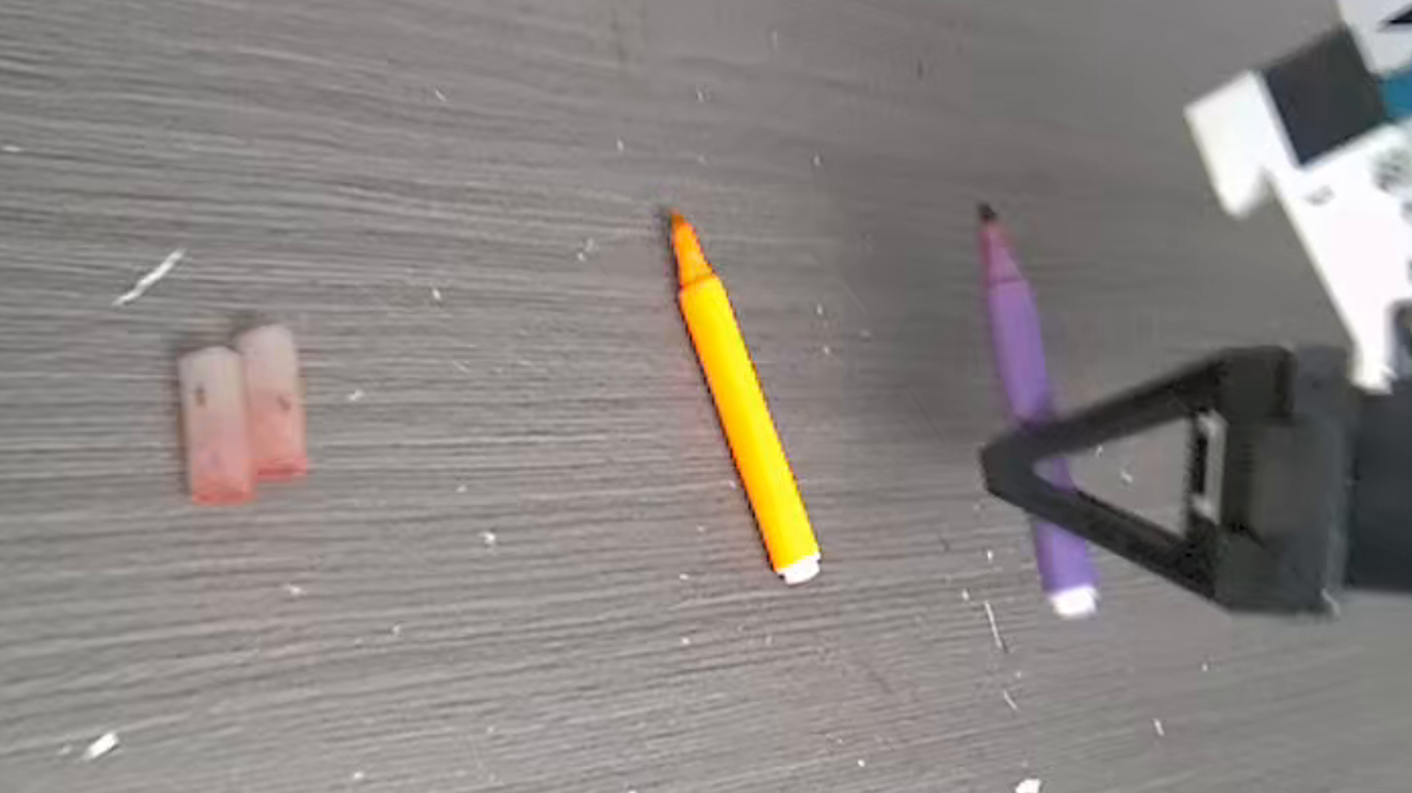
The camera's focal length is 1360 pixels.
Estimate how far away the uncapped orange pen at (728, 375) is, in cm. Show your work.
Physical span: about 12.5 cm
Edges: (667, 211), (804, 580)
Span in the image = sqrt((804 - 667)^2 + (580 - 211)^2) = 394 px
Distance = focal length * physical span / span in the image = 1360 * 12.5 / 394 = 43.1 cm
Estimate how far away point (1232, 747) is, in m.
0.566
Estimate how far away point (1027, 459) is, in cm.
42.2
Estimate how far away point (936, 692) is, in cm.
48.3
